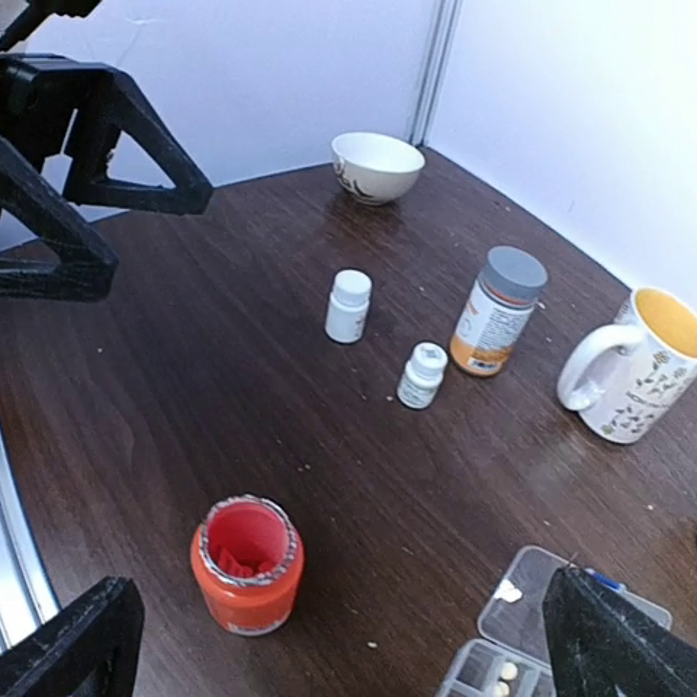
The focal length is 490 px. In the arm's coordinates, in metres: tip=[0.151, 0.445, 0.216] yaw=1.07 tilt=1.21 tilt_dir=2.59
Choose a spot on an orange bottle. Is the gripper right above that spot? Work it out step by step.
Orange bottle: at (246, 552)
Going straight down, the gripper lands at: (298, 692)
Error right in the picture ≈ -0.030 m
Error up in the picture ≈ 0.061 m
Picture right, in the arm's axes = (cos(yaw), sin(yaw)) = (cos(1.07), sin(1.07)) = (0.480, 0.877)
Picture up, in the arm's axes = (-sin(yaw), cos(yaw)) = (-0.877, 0.480)
Move = error right × picture right + error up × picture up = -0.030 × (0.480, 0.877) + 0.061 × (-0.877, 0.480) = (-0.068, 0.003) m
Goal = tip + move = (0.151, 0.445) + (-0.068, 0.003) = (0.083, 0.448) m
Length of the move = √((-0.068)² + 0.003²) = 0.068 m
Lined up (within 0.02 m)? 0.068 ≥ 0.02, so no
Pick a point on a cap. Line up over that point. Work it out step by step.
Cap: at (352, 286)
Going straight down, the gripper lands at: (298, 692)
Error right in the picture ≈ 0.029 m
Error up in the picture ≈ 0.288 m
Picture right, in the arm's axes = (cos(yaw), sin(yaw)) = (cos(1.07), sin(1.07)) = (0.480, 0.877)
Picture up, in the arm's axes = (-sin(yaw), cos(yaw)) = (-0.877, 0.480)
Move = error right × picture right + error up × picture up = 0.029 × (0.480, 0.877) + 0.288 × (-0.877, 0.480) = (-0.239, 0.164) m
Goal = tip + move = (0.151, 0.445) + (-0.239, 0.164) = (-0.088, 0.609) m
Length of the move = √((-0.239)² + 0.164²) = 0.290 m
Already lined up (within 0.02 m)? 0.290 ≥ 0.02, so no
